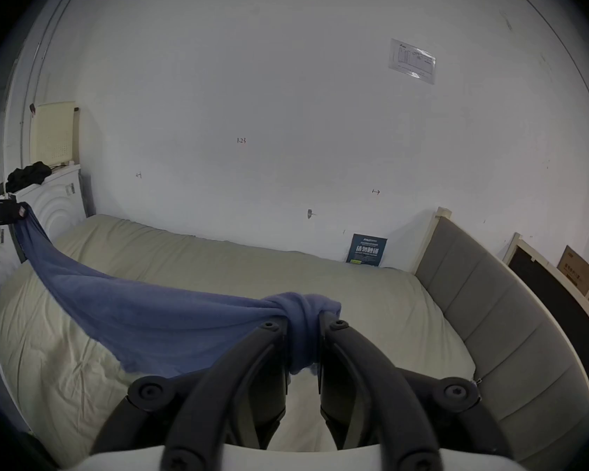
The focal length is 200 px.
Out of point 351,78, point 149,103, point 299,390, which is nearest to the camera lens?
point 299,390

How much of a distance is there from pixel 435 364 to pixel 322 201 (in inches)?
29.64

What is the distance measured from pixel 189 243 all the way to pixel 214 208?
0.687 ft

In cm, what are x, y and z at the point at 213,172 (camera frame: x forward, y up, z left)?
(84.3, 29.0, 37.7)

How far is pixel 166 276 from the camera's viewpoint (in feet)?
2.067

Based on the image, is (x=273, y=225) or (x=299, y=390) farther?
(x=273, y=225)

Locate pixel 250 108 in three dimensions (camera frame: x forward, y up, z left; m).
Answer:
(0.706, 0.526, 0.188)

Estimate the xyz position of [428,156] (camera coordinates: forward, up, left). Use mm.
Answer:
(705, 349, -597)

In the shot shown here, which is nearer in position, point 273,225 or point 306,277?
point 306,277

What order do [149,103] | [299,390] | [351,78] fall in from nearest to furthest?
1. [299,390]
2. [351,78]
3. [149,103]

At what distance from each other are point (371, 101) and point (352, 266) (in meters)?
0.728

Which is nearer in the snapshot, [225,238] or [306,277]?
[306,277]

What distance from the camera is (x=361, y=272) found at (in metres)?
0.843

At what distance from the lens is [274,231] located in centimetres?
94.6

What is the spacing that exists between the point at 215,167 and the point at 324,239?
0.619 meters

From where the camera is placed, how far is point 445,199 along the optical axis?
0.775 m

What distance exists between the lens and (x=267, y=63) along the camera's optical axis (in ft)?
1.992

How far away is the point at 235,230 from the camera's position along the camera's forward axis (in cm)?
96.3

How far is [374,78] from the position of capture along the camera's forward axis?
0.593m

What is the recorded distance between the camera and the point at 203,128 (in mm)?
754

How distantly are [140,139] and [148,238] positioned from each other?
1.790 ft

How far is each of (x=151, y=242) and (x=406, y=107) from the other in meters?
1.305

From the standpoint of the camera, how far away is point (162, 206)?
37.33 inches
